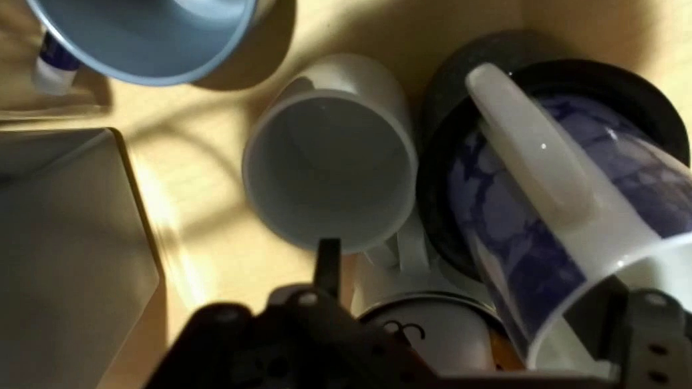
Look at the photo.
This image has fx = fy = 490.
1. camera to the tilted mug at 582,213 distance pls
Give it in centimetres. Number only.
14.0
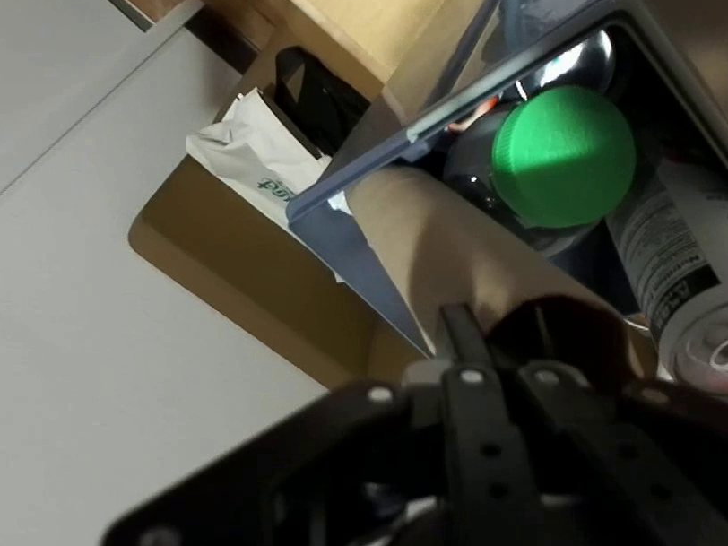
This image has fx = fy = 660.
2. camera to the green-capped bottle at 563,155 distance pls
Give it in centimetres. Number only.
27.4
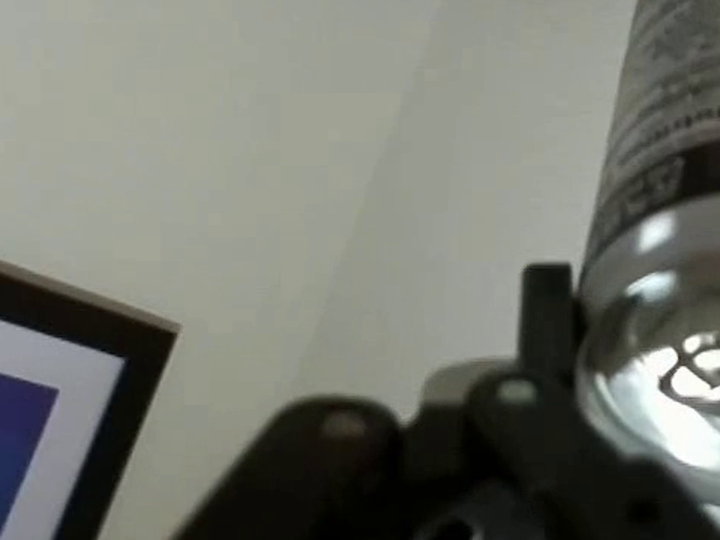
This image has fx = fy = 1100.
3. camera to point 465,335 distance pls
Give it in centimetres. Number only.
120.3
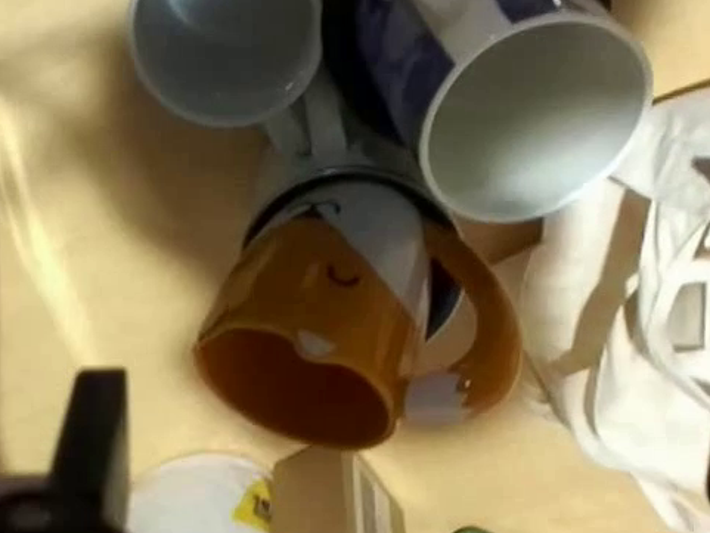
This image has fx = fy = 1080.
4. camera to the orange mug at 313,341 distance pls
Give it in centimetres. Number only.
38.4
